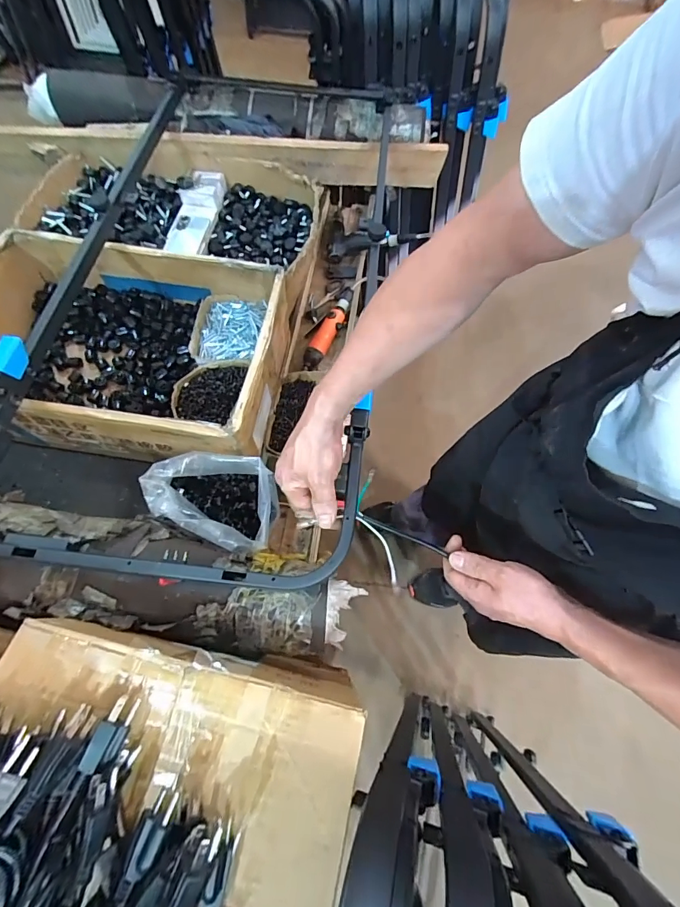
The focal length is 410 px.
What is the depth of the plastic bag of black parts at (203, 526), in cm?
61.9
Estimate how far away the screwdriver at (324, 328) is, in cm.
92.9
